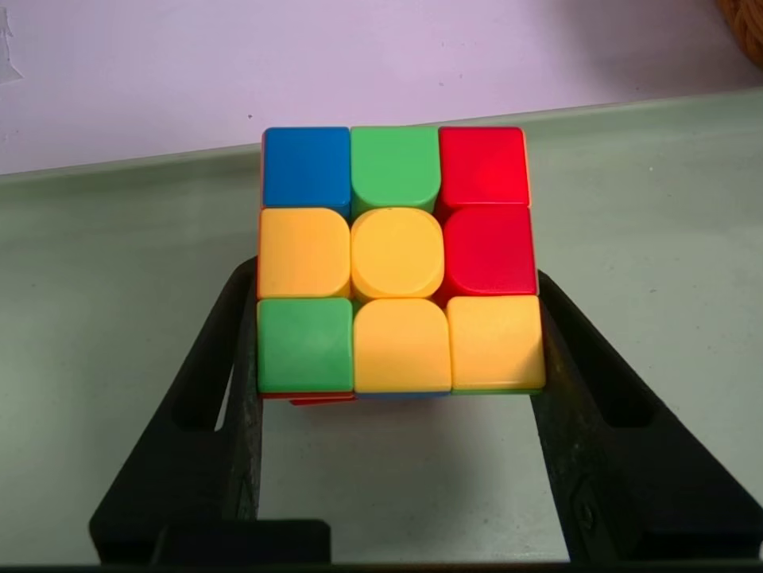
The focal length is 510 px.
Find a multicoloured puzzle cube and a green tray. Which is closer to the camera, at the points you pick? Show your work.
Multicoloured puzzle cube: at (396, 255), depth ≈ 10.4 cm
Green tray: at (1, 334), depth ≈ 15.6 cm
Comparison: 10.4 < 15.6
Closer: multicoloured puzzle cube
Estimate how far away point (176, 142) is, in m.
0.17
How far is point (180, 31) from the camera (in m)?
0.18
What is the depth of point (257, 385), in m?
0.10
